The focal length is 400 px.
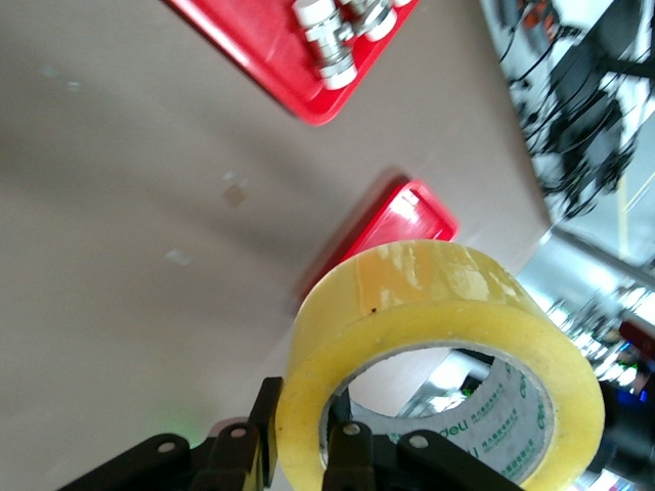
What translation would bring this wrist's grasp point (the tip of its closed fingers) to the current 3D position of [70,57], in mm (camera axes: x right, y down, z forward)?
(-227, -237, 194)

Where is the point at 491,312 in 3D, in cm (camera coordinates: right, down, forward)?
(4.7, 1.8, 11.5)

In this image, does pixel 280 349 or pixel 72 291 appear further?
pixel 280 349

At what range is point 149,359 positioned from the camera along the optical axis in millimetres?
605

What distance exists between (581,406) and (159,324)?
56.5 cm

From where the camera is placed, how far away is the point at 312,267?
0.705 meters

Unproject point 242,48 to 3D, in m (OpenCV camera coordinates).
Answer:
(-0.095, -0.216, 0.423)

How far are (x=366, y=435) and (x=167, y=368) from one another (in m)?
0.603

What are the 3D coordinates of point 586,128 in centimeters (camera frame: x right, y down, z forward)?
(62.4, -29.6, 95.8)

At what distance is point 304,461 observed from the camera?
5.39 inches

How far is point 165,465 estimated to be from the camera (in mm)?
103

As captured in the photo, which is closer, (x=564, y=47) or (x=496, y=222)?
(x=564, y=47)

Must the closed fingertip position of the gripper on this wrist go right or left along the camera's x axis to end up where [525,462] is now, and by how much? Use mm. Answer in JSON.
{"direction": "right", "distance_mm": 83}

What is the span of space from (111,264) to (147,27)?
0.274m

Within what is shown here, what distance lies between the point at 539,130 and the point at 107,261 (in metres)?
0.886

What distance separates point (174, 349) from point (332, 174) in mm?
370

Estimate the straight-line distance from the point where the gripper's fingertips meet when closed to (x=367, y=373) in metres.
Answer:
0.939

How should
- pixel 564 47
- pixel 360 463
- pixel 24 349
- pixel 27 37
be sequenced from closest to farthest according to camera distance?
pixel 360 463 < pixel 27 37 < pixel 24 349 < pixel 564 47

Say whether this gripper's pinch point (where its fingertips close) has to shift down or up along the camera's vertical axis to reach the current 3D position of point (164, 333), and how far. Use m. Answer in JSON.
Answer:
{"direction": "down", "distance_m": 0.065}

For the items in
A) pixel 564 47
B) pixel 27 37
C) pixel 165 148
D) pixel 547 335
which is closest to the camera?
pixel 547 335

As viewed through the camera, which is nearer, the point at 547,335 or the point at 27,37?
the point at 547,335

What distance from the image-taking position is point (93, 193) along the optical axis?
43.2 centimetres

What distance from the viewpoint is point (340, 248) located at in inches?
28.33

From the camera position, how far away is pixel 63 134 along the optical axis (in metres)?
0.387

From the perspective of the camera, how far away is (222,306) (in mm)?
631

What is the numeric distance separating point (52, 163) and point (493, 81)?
695mm

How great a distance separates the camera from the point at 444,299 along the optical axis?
0.114 meters
